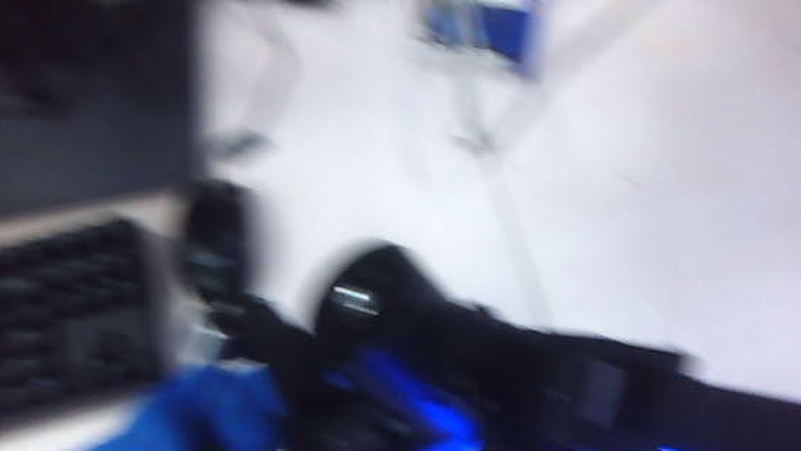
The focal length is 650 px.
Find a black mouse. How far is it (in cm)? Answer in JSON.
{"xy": [219, 229], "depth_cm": 49.3}
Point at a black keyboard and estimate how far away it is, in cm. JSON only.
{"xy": [6, 330], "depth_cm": 47.3}
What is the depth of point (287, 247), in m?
0.52
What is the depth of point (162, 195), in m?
0.54
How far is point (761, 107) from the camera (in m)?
0.53
